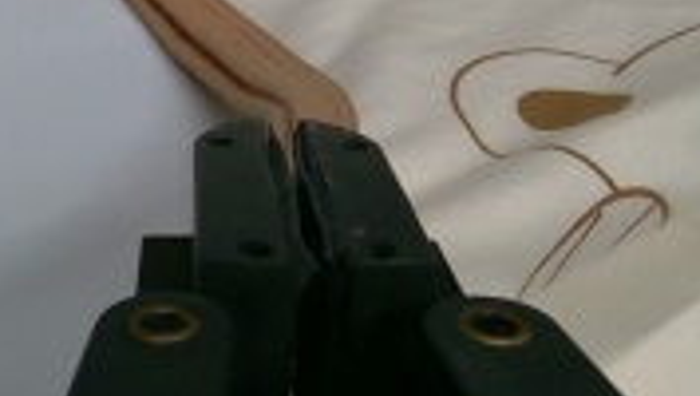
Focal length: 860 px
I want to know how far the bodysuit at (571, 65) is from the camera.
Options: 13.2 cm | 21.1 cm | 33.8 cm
21.1 cm
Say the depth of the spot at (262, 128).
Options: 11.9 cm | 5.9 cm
11.9 cm
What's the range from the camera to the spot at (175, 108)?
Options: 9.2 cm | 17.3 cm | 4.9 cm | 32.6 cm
17.3 cm
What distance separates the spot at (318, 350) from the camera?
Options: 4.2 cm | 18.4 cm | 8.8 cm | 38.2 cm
8.8 cm
